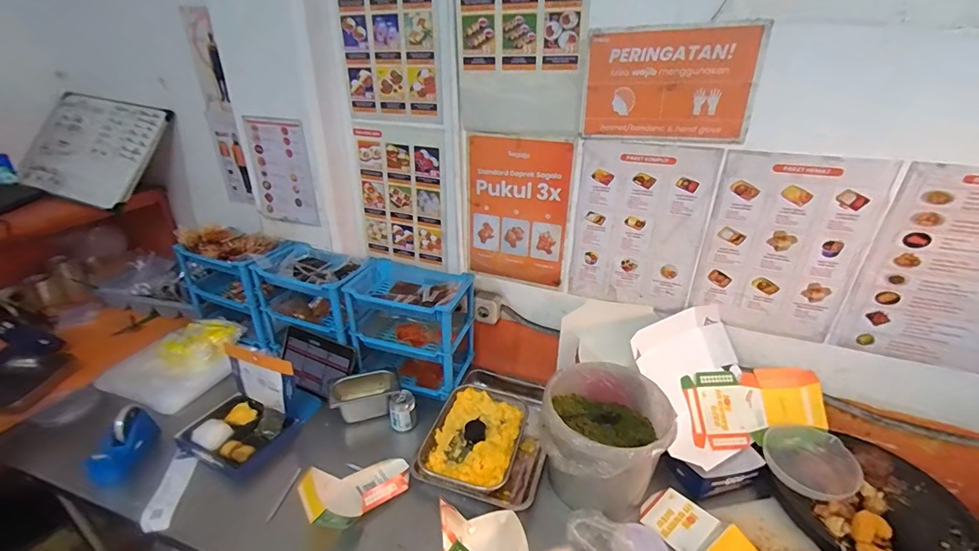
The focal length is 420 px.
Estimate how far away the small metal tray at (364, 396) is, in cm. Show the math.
Edges: (328, 404), (400, 387)
Actual span ~ 19.7 cm
Span in the image = sqrt((400 - 328)**2 + (404 - 387)**2) = 74 px
Distance from the camera = focal length * actual span / span in the image = 420 * 19.7 / 74 = 111.8 cm
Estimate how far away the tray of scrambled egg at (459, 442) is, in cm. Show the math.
Edges: (488, 389), (455, 484)
Actual span ~ 24.8 cm
Span in the image = sqrt((488 - 455)**2 + (484 - 389)**2) = 101 px
Distance from the camera = focal length * actual span / span in the image = 420 * 24.8 / 101 = 103.1 cm
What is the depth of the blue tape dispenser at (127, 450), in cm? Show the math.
Edges: (147, 411), (96, 484)
Actual span ~ 20.6 cm
Span in the image = sqrt((147 - 96)**2 + (484 - 411)**2) = 89 px
Distance from the camera = focal length * actual span / span in the image = 420 * 20.6 / 89 = 97.2 cm
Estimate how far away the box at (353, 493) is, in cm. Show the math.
Edges: (298, 492), (409, 480)
Actual span ~ 24.0 cm
Span in the image = sqrt((409 - 298)**2 + (492 - 480)**2) = 112 px
Distance from the camera = focal length * actual span / span in the image = 420 * 24.0 / 112 = 90.0 cm
